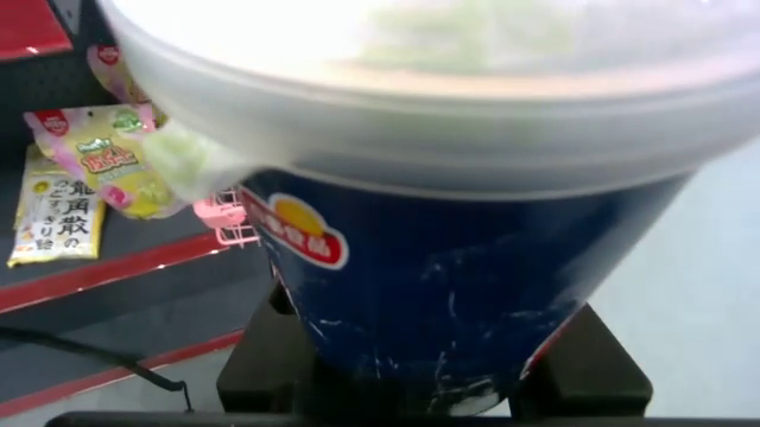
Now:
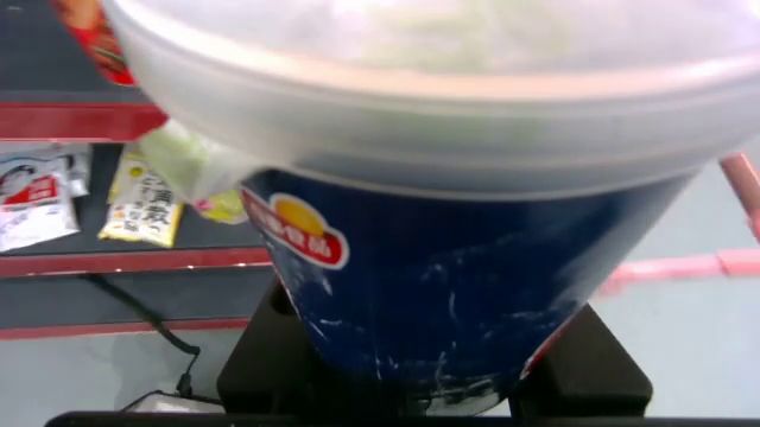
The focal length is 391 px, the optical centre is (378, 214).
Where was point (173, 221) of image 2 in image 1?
[95, 228]
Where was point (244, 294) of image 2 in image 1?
[212, 314]
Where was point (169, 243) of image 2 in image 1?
[93, 253]
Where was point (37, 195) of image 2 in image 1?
out of view
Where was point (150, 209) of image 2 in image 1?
[64, 221]
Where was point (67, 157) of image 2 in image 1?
out of view
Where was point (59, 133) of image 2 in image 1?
out of view
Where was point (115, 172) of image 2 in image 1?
[20, 193]
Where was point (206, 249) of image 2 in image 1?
[138, 250]
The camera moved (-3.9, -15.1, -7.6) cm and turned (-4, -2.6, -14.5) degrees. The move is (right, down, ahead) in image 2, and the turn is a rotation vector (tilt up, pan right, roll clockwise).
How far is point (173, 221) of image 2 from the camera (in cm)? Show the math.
In image 1: (95, 228)
Lens distortion: small
Corrected for the turn = (95, 228) rotated by (4, 2.6, 14.5) degrees = (128, 134)
Shift in y = 134 - 221 = -87 px
Pixels from centre = 134 - 214 = -80 px
Depth = (focal length * move down - pixels from centre * move ahead) / shift = (391 * (-15.1) - (-80) * (-7.6)) / (-87) = (-5904.1 - 608) / (-87) = -6512.1 / (-87) = 74.9 cm
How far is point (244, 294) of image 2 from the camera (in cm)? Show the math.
In image 1: (212, 314)
Lens distortion: small
Corrected for the turn = (212, 314) rotated by (4, 2.6, 14.5) degrees = (219, 243)
Shift in y = 243 - 294 = -51 px
Pixels from centre = 243 - 214 = 29 px
Depth = (focal length * move down - pixels from centre * move ahead) / shift = (391 * (-15.1) - 29 * (-7.6)) / (-51) = (-5904.1 - (-220.4)) / (-51) = -5683.7 / (-51) = 111.4 cm
